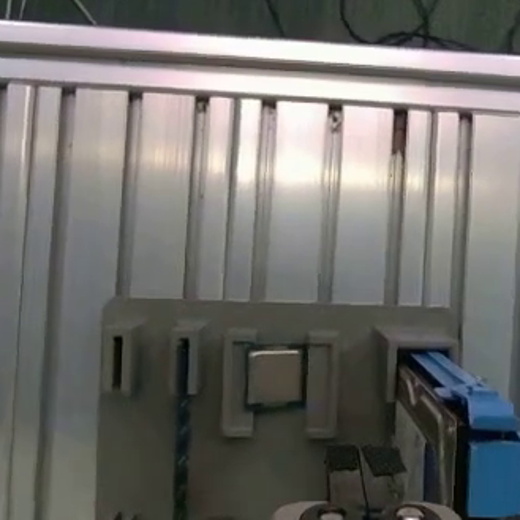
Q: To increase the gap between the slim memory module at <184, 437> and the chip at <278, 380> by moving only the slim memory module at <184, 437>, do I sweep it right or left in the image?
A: left
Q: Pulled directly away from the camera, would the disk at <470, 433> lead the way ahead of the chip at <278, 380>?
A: no
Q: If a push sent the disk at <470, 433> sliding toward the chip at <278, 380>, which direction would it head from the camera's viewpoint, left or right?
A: left
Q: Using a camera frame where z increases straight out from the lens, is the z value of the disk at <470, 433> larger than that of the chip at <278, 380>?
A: no
